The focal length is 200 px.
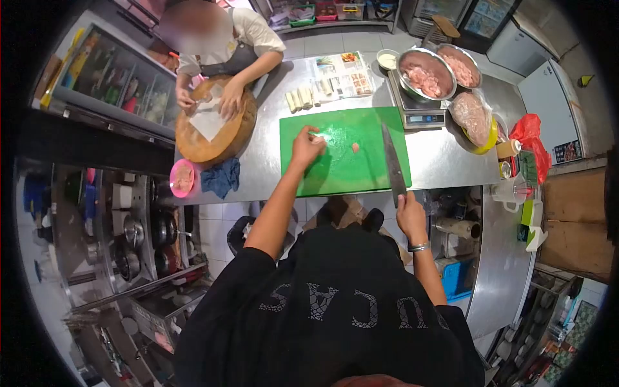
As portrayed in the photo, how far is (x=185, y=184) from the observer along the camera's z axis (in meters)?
0.716

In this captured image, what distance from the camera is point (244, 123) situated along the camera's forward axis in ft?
2.096

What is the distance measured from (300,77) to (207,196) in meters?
0.602

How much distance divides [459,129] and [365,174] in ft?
1.365

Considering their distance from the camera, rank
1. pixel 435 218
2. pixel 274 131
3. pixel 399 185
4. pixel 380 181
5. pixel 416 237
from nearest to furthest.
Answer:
1. pixel 416 237
2. pixel 399 185
3. pixel 380 181
4. pixel 274 131
5. pixel 435 218

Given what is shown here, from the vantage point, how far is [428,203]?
4.142 ft

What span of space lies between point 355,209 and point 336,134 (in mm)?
866

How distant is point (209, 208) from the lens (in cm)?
160.0

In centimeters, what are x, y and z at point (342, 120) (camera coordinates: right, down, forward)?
(9.1, -25.4, 64.8)

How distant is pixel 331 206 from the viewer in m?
1.419

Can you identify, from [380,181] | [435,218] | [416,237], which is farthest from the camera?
[435,218]

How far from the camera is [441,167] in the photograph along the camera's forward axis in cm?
58.7

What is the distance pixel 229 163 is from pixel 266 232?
399 millimetres

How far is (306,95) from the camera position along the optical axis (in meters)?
0.666

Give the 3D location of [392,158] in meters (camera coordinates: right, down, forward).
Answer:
(0.210, -0.099, 0.517)

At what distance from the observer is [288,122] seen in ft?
2.233

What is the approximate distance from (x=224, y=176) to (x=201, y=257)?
50.69 inches

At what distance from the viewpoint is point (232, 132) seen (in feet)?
2.053

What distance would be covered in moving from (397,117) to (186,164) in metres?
0.865

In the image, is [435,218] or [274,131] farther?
[435,218]

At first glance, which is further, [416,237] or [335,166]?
[335,166]

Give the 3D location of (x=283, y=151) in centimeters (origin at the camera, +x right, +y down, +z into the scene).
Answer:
(-11.3, -15.0, 67.9)
